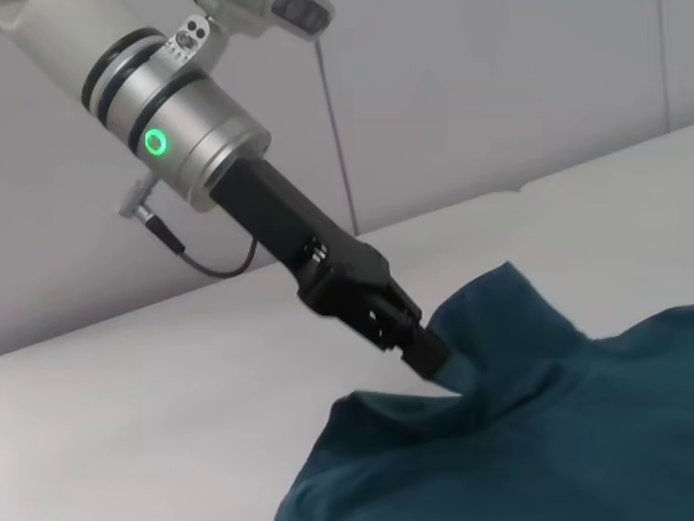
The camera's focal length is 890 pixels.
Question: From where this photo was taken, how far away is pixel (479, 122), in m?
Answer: Close to 0.943 metres.

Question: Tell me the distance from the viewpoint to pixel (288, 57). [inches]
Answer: Estimated at 33.2 inches.

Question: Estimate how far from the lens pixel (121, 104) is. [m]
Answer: The camera is 0.491 metres from pixel (121, 104).

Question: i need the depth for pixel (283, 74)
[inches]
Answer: It's roughly 33.3 inches from the lens.

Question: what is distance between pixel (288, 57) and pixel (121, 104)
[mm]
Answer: ~374 millimetres

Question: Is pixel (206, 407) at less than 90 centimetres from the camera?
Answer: yes

